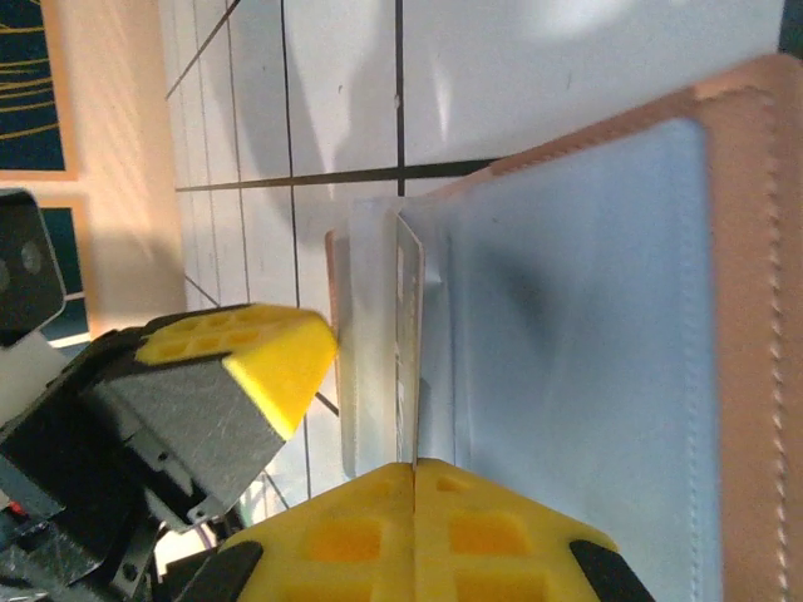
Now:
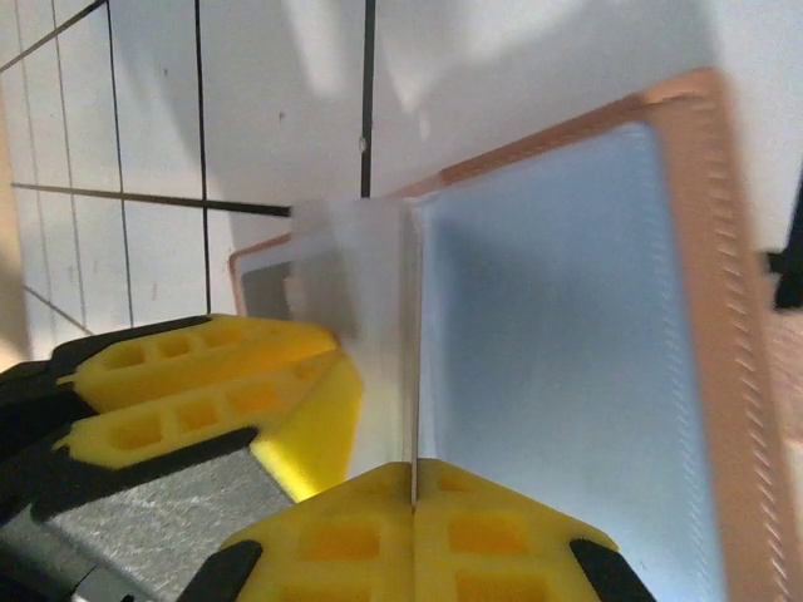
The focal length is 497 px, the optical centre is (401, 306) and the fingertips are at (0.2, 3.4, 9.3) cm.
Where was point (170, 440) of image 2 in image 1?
[187, 354]
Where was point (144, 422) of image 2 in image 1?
[178, 345]
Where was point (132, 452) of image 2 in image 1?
[165, 357]
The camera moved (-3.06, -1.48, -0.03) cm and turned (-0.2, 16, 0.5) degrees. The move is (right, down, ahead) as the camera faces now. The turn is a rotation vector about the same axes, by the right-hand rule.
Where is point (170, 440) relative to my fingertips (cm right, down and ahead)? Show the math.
Match in image 1: (187, 354)
Lens distortion: small
With the camera's turn undone = (187, 354) rotated by (0.2, -16, -0.5) degrees = (-5, 364)
Parallax in x = -5 − 170 = -175 px
Pixels from centre = -5 − 401 = -406 px
Depth = (focal length × move right − pixels from centre × move ahead) / parallax = (497 × (-3.06) − (-406) × (-0.03)) / (-175) = (-1520.82 − 12.18) / (-175) = -1533 / (-175) = 8.8 cm
Right of the camera = (x − centre x) × depth / focal length = (170 − 401) × 8.8 / 497 = -4.1 cm
Down from the camera = (y − centre y) × depth / focal length = (440 − 306) × 8.8 / 497 = 2.4 cm
From the fingertips = (right, down, depth) − fingertips = (-4.1, 2.4, 8.8) − (0.2, 3.4, 9.3) = (-4.3, -1.0, -0.5) cm
If I closed now, would that point be between the fingertips? maybe
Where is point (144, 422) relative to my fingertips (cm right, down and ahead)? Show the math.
Match in image 1: (178, 345)
Lens distortion: small
With the camera's turn undone = (178, 345) rotated by (0.2, -16, -0.5) degrees = (-18, 354)
Parallax in x = -18 − 144 = -162 px
Pixels from centre = -18 − 401 = -419 px
Depth = (focal length × move right − pixels from centre × move ahead) / parallax = (497 × (-3.06) − (-419) × (-0.03)) / (-162) = (-1520.82 − 12.57) / (-162) = -1533.39 / (-162) = 9.5 cm
Right of the camera = (x − centre x) × depth / focal length = (144 − 401) × 9.5 / 497 = -4.9 cm
Down from the camera = (y − centre y) × depth / focal length = (422 − 306) × 9.5 / 497 = 2.2 cm
From the fingertips = (right, down, depth) − fingertips = (-4.9, 2.2, 9.5) − (0.2, 3.4, 9.3) = (-5.1, -1.2, 0.2) cm
If I closed now, would that point be between the fingertips? no
